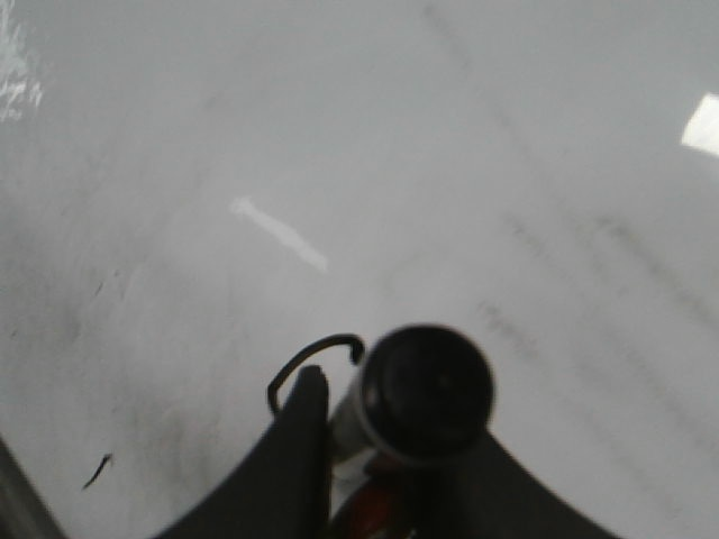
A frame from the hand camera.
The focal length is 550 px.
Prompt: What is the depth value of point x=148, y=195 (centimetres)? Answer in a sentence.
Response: Seen from the camera, point x=148, y=195 lies at a depth of 21.9 centimetres.

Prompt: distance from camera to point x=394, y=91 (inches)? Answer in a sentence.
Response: Point x=394, y=91 is at a depth of 7.4 inches.

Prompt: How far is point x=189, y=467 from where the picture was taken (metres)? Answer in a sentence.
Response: The z-distance from the camera to point x=189, y=467 is 0.193 metres.

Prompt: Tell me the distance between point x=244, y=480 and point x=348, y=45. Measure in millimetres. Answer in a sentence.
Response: In the real scene, point x=244, y=480 and point x=348, y=45 are separated by 165 millimetres, point to point.

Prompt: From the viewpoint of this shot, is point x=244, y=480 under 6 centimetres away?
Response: no

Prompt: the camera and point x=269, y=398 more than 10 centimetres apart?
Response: yes

